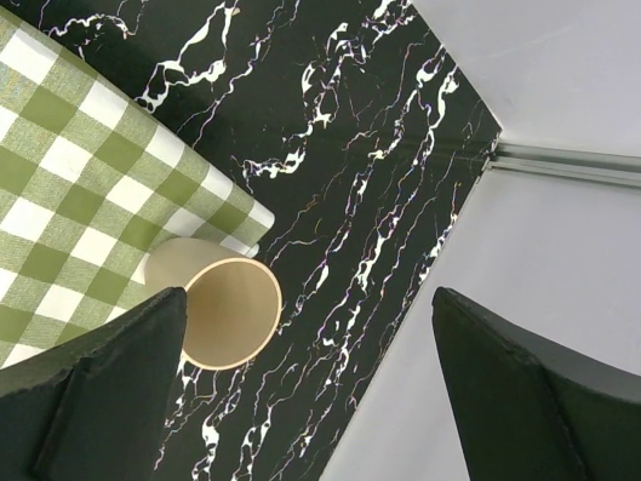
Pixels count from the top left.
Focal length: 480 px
To be in line with the beige cup, the fingertips should slide 58 mm left.
The forward offset of the beige cup from the gripper's fingertips along the approach axis is 117 mm.
The green-and-white checked cloth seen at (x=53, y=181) lies roughly 249 mm from the fingertips.
